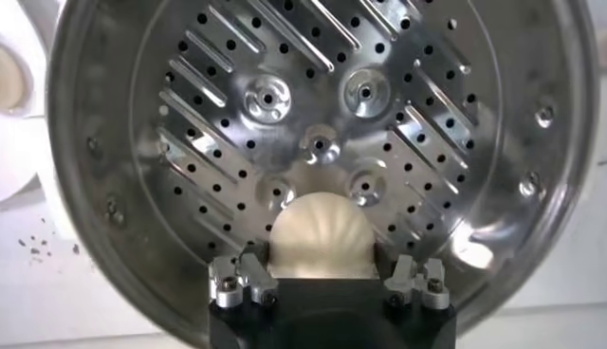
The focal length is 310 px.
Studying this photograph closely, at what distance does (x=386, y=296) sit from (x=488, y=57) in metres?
0.180

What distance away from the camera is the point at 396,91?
230 mm

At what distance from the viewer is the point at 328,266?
0.219 metres

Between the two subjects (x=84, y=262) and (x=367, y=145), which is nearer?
(x=367, y=145)

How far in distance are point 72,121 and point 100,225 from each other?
0.204 ft

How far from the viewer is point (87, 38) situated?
0.161 m

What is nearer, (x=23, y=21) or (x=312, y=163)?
(x=312, y=163)

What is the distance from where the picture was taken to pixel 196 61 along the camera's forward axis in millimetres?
219

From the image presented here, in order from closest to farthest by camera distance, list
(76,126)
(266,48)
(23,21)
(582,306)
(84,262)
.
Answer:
(76,126) < (266,48) < (23,21) < (84,262) < (582,306)

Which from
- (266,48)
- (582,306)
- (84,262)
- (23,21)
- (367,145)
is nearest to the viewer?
(266,48)

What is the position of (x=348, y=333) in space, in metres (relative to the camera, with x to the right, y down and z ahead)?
(0.017, 0.064, 0.126)

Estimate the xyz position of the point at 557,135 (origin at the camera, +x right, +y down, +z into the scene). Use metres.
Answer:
(0.153, -0.025, 0.188)

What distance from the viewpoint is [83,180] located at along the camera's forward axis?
17.9 cm

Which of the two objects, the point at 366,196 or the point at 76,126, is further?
the point at 366,196

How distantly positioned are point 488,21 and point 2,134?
1.682 feet

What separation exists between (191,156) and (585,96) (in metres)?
0.256

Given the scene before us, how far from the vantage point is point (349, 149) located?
0.796ft

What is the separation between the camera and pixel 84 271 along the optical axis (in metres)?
0.439

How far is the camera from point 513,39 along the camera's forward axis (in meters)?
0.194

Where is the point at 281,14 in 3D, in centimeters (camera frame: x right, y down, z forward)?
(-1.8, -11.0, 21.1)

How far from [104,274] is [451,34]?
0.278 m

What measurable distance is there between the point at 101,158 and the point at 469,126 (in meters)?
0.263

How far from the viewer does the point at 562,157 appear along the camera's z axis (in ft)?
0.607
